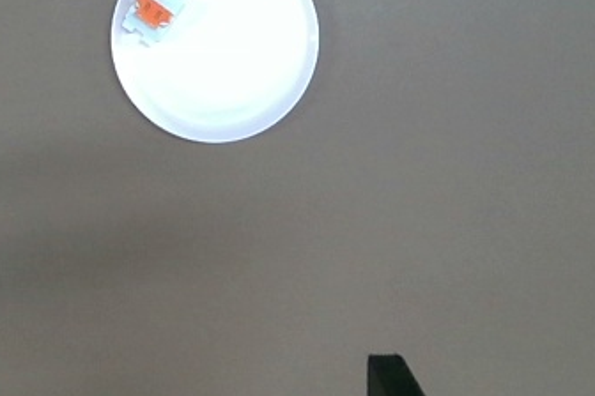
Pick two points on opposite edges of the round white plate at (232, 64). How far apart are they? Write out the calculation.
Physical size ≈ 18.4 cm
Edge pixels: (112, 38), (317, 38)
Apparent size = 317 - 112 = 205 px
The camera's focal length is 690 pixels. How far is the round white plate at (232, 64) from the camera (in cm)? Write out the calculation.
Depth = focal length * physical size / apparent size = 690 * 18.4 / 205 = 61.9 cm
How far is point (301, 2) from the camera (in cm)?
61.3
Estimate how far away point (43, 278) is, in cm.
65.7
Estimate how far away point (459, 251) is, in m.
0.646
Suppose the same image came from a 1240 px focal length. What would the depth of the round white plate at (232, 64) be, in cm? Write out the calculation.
Depth = focal length * physical size / apparent size = 1240 * 18.4 / 205 = 111.3 cm
